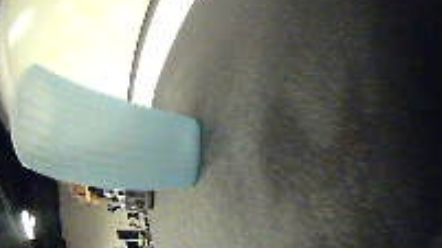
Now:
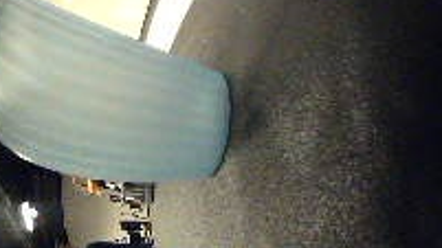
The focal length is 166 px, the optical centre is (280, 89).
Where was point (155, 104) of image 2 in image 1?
[155, 147]
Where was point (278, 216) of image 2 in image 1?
[221, 208]
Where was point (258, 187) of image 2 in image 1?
[213, 192]
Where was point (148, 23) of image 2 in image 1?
[142, 42]
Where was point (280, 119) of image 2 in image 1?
[221, 157]
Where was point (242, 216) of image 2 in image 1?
[208, 209]
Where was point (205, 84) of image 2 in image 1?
[184, 130]
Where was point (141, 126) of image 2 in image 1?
[149, 159]
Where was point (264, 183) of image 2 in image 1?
[216, 190]
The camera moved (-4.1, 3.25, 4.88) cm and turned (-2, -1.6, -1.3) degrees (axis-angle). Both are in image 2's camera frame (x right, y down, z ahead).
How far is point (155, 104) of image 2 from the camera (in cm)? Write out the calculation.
Same point in image 1: (155, 147)
Lens distortion: too large to triangulate
Estimated depth ≈ 6.1 cm
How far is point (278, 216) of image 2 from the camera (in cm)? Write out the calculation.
Same point in image 1: (221, 208)
Lens distortion: too large to triangulate
Estimated depth ≈ 5.4 cm
